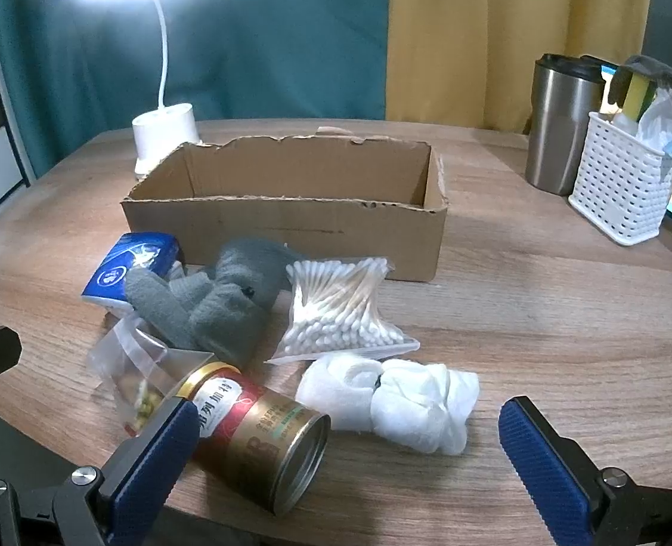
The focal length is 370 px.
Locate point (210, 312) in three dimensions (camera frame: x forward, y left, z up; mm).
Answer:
(214, 77, -23)

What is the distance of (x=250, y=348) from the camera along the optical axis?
22.5 centimetres

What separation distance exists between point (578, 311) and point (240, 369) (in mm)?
253

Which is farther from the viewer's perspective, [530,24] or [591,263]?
[530,24]

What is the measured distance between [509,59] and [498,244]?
365 millimetres

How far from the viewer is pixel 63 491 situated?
0.053 metres

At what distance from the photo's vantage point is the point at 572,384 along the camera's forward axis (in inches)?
7.75

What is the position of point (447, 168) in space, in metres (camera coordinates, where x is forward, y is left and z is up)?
(0.428, -0.137, 0.130)

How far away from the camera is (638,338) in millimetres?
216

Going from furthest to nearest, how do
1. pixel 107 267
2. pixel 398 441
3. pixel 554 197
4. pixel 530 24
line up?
pixel 530 24, pixel 554 197, pixel 107 267, pixel 398 441

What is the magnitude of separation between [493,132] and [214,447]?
1.921 ft

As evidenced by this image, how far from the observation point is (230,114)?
60.4cm

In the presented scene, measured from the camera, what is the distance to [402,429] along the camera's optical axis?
0.162 meters

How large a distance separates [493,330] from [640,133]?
0.820 feet

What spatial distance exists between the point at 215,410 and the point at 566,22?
69.3 cm

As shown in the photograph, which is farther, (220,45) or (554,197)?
(220,45)

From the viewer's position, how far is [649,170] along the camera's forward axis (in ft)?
0.788

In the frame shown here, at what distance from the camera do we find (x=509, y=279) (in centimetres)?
27.3

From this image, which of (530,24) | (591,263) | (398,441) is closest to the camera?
(398,441)

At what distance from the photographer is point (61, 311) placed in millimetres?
264

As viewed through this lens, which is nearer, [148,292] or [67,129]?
[148,292]

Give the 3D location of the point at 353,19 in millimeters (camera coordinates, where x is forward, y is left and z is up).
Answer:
(454, -22, 380)

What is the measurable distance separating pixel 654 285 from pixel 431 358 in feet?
0.821
